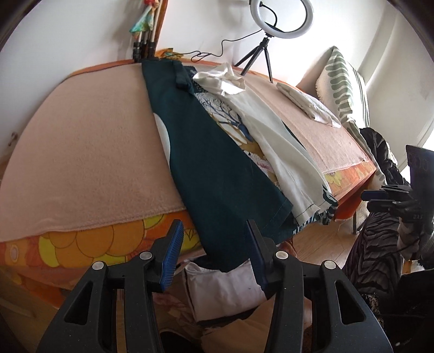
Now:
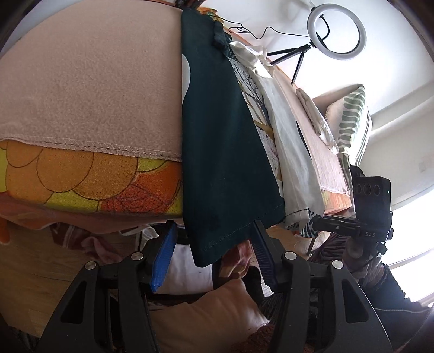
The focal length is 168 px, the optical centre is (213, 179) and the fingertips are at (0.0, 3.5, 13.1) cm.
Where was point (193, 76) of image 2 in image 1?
[170, 132]
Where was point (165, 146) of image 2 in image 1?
[159, 203]
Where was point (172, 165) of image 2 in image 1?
[169, 216]
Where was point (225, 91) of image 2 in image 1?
[201, 131]
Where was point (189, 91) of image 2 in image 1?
[171, 148]
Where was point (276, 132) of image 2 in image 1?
[262, 144]
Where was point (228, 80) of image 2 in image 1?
[201, 118]
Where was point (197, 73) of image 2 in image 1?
[172, 127]
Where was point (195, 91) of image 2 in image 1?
[176, 146]
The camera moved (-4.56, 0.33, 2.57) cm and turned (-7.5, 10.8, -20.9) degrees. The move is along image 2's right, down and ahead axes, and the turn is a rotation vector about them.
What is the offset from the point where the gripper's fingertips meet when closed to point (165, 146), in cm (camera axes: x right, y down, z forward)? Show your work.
Same point in image 1: (159, 203)
Lens distortion: small
Corrected for the turn = (159, 203) rotated by (7.5, -10.8, 20.9) degrees = (121, 154)
Disparity in x = 121 - 165 = -44 px
Pixels from centre = 121 - 213 = -92 px
Depth = (focal length * move right - pixels from centre * move ahead) / disparity = (168 * (-4.56) - (-92) * 2.57) / (-44) = (-766.08 - (-236.44)) / (-44) = -529.64 / (-44) = 12.0 cm
Right of the camera ≈ -3.6 cm
Down from the camera ≈ -2.5 cm
Offset = (right, down, depth) - fingertips = (-3.6, -2.5, 12.0) - (0.0, 3.5, 13.1) = (-3.6, -6.0, -1.1) cm
If I closed now, would that point be between the fingertips? no
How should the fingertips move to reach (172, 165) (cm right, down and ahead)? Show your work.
Same point in image 1: (169, 216)
Lens distortion: small
Corrected for the turn = (169, 216) rotated by (7.5, -10.8, 20.9) degrees = (127, 171)
Disparity in x = 127 - 172 = -45 px
Pixels from centre = 127 - 213 = -86 px
Depth = (focal length * move right - pixels from centre * move ahead) / disparity = (168 * (-4.56) - (-86) * 2.57) / (-45) = (-766.08 - (-221.02)) / (-45) = -545.06 / (-45) = 12.1 cm
Right of the camera = (x - centre x) * depth / focal length = (172 - 213) * 12.1 / 168 = -3.0 cm
Down from the camera = (y - centre y) * depth / focal length = (165 - 179) * 12.1 / 168 = -1.0 cm
Offset = (right, down, depth) - fingertips = (-3.0, -1.0, 12.1) - (0.0, 3.5, 13.1) = (-3.0, -4.5, -1.0) cm
If I closed now, would that point be between the fingertips? no
